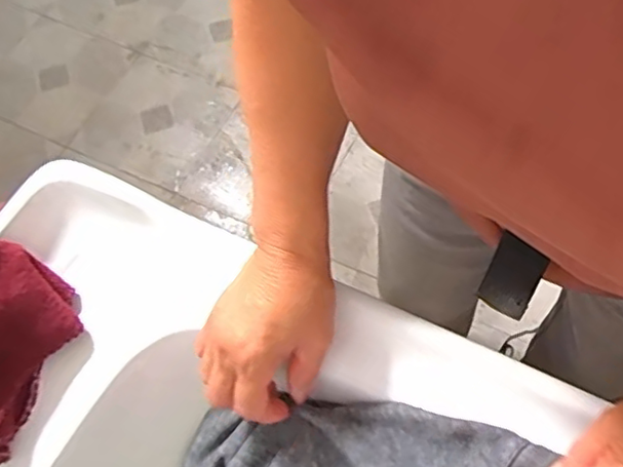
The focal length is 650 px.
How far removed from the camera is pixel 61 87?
1.69 metres

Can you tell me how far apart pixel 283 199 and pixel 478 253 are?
0.26m

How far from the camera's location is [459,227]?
1.976 feet

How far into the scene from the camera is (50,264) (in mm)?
556

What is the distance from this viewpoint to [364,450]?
46.6cm

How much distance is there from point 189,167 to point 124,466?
108.5 cm

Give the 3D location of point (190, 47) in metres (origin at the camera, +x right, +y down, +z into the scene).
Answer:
(-0.298, -0.466, 1.689)

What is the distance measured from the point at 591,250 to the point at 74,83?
166.0 cm

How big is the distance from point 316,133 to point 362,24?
0.695ft

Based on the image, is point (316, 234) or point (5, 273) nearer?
point (316, 234)

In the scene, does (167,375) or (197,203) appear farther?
(197,203)

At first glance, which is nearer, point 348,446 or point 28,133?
point 348,446

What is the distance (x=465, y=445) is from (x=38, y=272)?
1.131ft

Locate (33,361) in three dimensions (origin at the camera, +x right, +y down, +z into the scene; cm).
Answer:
(-20.2, 9.5, 51.1)

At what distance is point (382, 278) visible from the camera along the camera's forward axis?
30.40 inches

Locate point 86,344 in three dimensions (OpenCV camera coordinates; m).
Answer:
(-0.173, 0.087, 0.536)

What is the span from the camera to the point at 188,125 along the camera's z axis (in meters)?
1.59

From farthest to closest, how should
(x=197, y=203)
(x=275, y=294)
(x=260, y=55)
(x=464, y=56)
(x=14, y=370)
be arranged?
(x=197, y=203), (x=14, y=370), (x=275, y=294), (x=260, y=55), (x=464, y=56)

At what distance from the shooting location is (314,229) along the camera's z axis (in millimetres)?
451

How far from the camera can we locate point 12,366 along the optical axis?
0.50 meters

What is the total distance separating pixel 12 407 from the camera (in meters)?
0.50

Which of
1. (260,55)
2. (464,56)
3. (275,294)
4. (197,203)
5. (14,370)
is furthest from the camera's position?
(197,203)

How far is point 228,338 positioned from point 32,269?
17.0 cm
